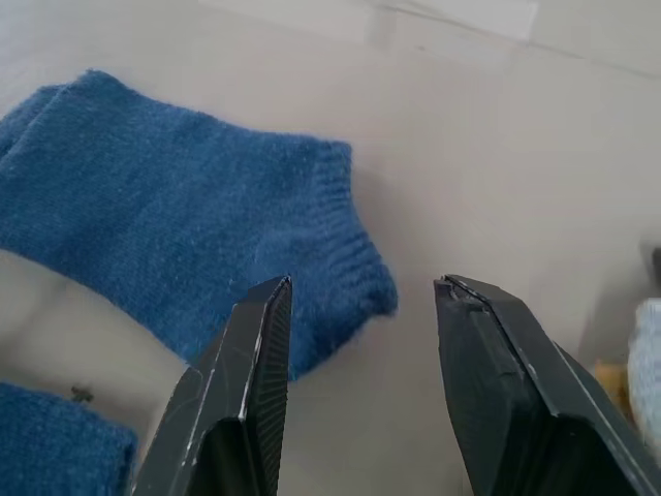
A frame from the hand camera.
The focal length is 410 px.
(1) Not the pixel distance, the real one: how far is the spot at (337, 341) from the spot at (129, 238)?
Solution: 8.2 centimetres
(2) Is the spot at (67, 481) at a shallower depth than the spot at (28, 195)?
Solution: yes
(3) Is the spot at (238, 368) nearer to the point the photo was taken from than the spot at (344, 220)?
Solution: yes
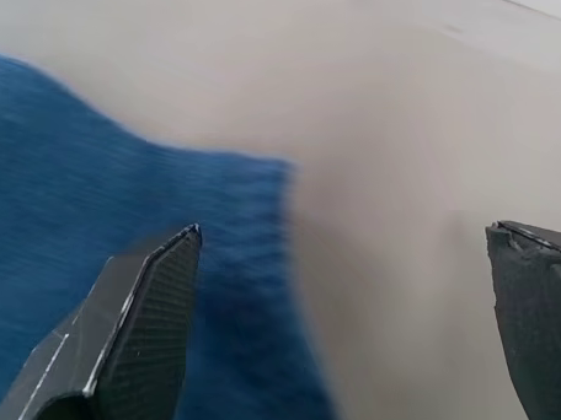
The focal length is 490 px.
(4) Not the pixel distance, the real one: how far is the spot at (519, 318) from the spot at (293, 296)?
Solution: 4.6 centimetres
(5) Is the spot at (21, 109) at a shallower depth than the spot at (332, 413)?
Solution: no
(6) Is the spot at (519, 318) nearer to the point the photo was taken from than the spot at (217, 226)?
Solution: yes
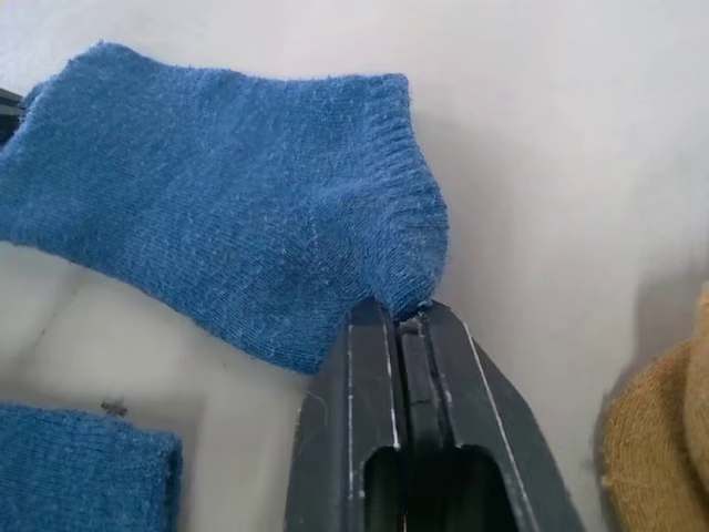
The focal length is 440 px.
(7) Not the pixel distance, the real one: how far is the spot at (533, 232) from the spot at (596, 391)?
Solution: 4.2 centimetres
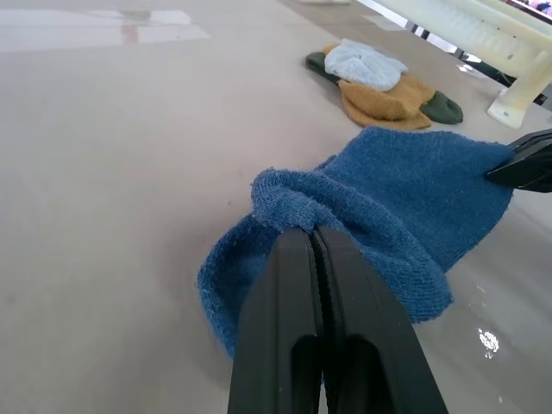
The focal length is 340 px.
(8) Not the pixel distance, the real one: how far is the spot at (329, 140) from the spot at (329, 182)?
Solution: 13.7 centimetres
